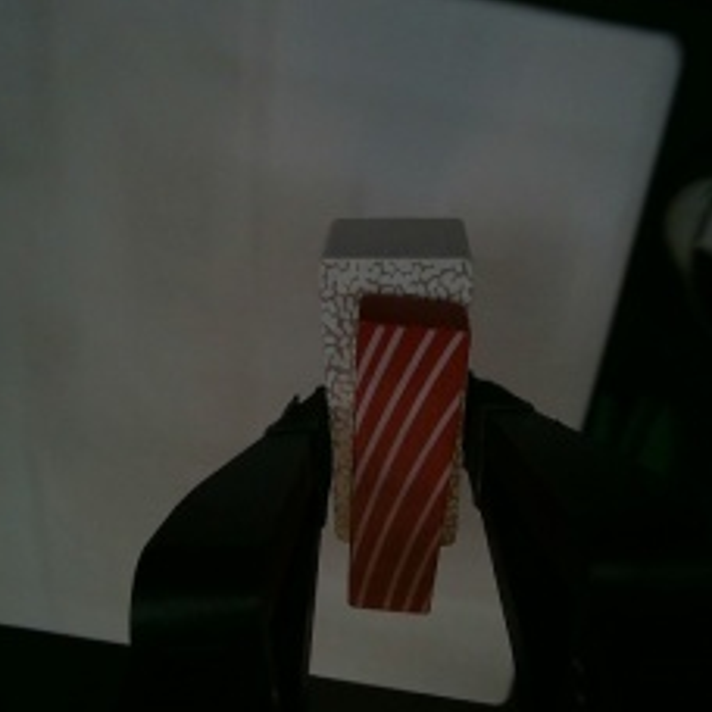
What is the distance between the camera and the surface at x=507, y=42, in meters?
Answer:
0.189 meters
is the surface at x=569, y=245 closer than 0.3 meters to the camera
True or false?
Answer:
true
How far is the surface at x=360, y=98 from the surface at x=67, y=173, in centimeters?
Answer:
13.5 centimeters
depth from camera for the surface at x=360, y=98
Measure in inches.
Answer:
7.9 inches
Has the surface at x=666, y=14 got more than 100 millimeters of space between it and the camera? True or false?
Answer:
true
